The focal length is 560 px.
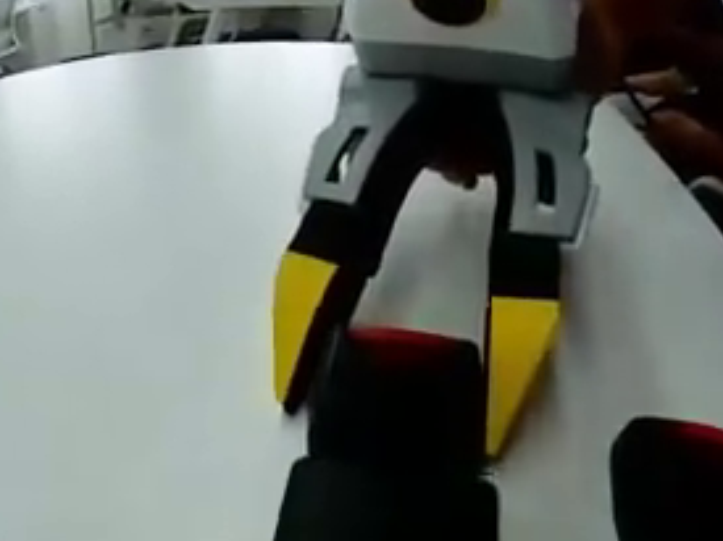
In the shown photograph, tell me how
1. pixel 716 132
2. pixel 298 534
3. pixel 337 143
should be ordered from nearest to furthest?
pixel 298 534, pixel 337 143, pixel 716 132

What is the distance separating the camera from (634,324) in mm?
231

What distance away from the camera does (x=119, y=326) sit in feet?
0.693

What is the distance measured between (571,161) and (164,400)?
162 mm

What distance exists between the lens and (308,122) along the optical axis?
41.1cm

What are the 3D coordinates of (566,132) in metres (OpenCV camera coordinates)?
(0.071, -0.053, 0.186)

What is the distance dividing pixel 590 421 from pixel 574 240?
6.5 cm

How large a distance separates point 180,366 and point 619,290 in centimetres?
20.2

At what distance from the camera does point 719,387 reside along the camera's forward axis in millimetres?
203

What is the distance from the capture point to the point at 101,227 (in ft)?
0.917

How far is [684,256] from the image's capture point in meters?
0.294

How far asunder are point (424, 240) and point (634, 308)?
10.6 centimetres

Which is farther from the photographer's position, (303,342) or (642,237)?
(642,237)

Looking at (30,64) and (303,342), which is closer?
(303,342)

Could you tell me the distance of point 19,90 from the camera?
601 mm

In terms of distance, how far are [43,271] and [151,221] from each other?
0.063 meters

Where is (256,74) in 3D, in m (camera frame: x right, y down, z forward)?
(-0.103, -0.206, 0.543)

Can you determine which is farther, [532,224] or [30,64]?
[30,64]

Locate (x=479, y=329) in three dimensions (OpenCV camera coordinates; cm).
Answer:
(4.7, 2.3, 21.8)

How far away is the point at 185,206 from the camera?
295mm

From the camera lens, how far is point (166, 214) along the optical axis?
0.288 meters

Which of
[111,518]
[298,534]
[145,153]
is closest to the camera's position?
[298,534]

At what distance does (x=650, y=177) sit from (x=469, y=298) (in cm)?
25.7
